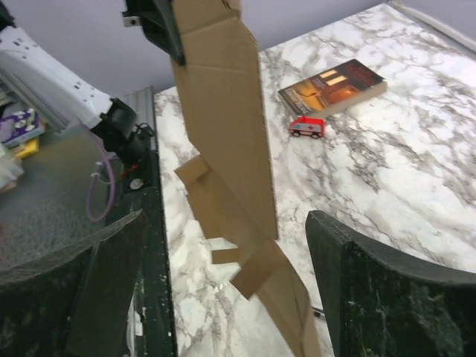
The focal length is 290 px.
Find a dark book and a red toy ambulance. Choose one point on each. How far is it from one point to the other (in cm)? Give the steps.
Dark book: pixel (349, 83), depth ≈ 62.7 cm
Red toy ambulance: pixel (311, 126), depth ≈ 57.0 cm
Difference across the image ≈ 14.3 cm
Depth difference = 62.7 - 57.0 = 5.7 cm
Distance = √(difference across the image² + depth difference²) = √(14.3² + 5.7²) = 15.4 cm
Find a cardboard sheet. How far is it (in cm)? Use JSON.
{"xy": [235, 111], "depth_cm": 20.1}
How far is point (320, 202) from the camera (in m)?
0.503
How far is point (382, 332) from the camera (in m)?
0.074
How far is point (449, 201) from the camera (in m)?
0.444
